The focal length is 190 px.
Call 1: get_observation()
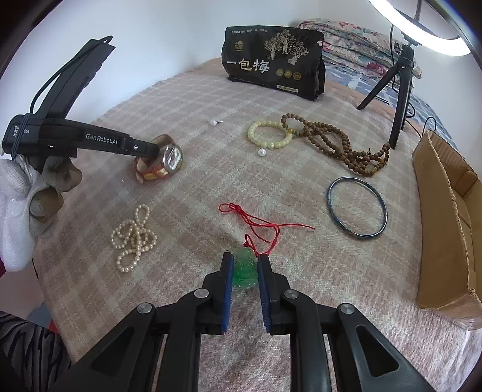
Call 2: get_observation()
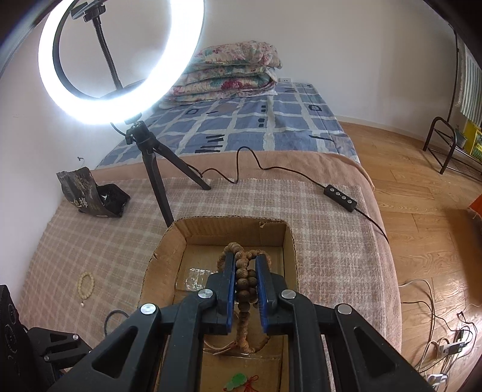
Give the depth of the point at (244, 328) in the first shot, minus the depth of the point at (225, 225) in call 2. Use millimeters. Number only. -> -150
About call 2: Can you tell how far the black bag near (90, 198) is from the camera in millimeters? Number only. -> 329
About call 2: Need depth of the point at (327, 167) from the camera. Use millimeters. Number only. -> 387
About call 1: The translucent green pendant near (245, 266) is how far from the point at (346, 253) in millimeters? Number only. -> 82
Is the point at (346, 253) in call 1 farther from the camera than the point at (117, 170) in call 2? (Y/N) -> N
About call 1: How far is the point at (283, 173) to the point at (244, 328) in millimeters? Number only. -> 142
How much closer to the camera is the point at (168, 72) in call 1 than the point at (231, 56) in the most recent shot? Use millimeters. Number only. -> 249
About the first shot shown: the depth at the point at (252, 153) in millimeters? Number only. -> 200
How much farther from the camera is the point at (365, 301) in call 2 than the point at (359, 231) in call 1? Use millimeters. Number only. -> 54
